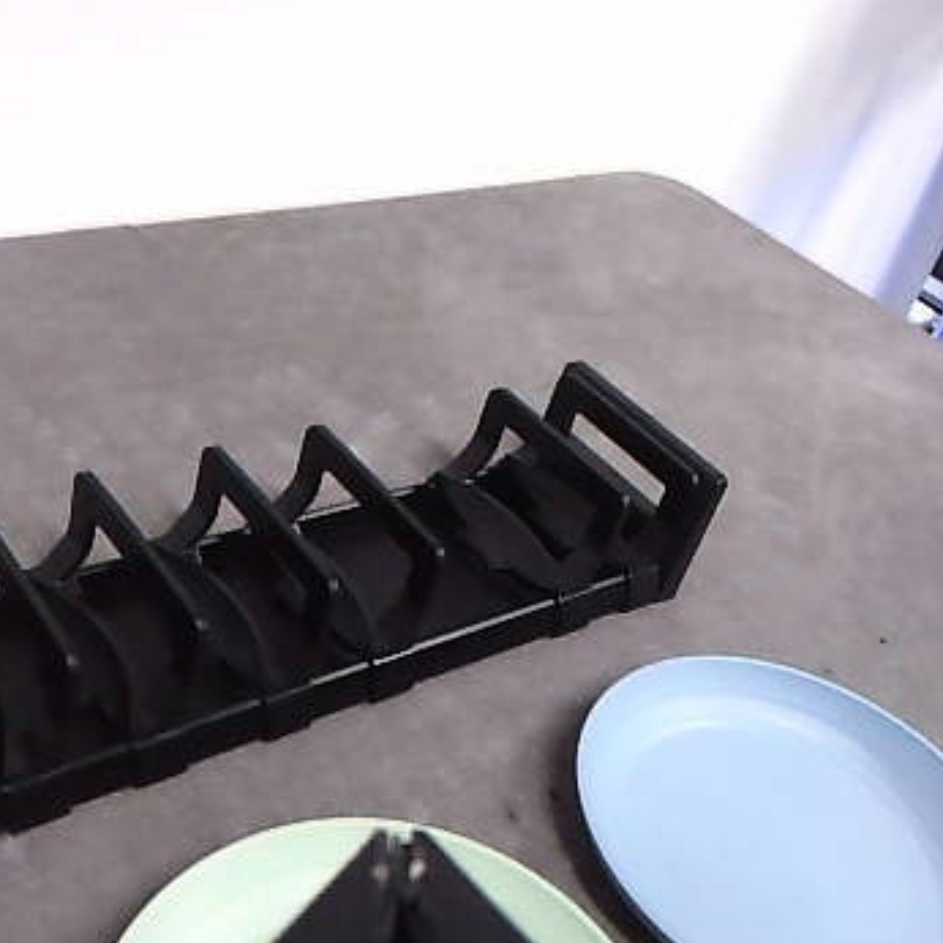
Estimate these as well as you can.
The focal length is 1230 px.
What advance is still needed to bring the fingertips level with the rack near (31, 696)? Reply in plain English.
Roughly 13.1 inches.
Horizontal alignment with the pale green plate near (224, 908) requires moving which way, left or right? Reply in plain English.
For the pale green plate, it's left.
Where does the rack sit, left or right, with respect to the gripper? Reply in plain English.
I'd say left.
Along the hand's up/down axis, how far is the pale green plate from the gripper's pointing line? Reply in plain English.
Move 7.1 inches down.
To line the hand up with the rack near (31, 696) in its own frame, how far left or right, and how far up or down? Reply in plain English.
It's 5.7 inches left and 5.0 inches down.
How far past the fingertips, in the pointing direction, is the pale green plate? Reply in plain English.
Estimated 10.5 inches.
